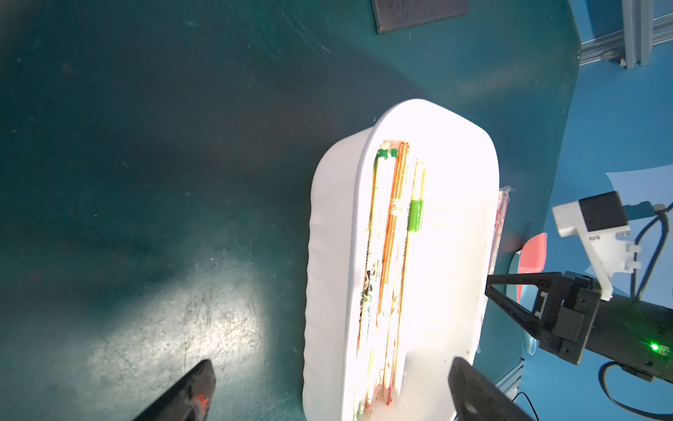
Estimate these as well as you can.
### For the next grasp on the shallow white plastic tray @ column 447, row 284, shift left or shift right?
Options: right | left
right

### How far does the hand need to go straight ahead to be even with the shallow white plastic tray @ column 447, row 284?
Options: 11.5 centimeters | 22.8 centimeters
11.5 centimeters

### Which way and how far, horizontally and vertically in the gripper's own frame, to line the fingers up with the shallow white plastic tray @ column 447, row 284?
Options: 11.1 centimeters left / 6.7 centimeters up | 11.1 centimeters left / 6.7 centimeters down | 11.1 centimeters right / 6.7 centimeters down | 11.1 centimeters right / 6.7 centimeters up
11.1 centimeters right / 6.7 centimeters down

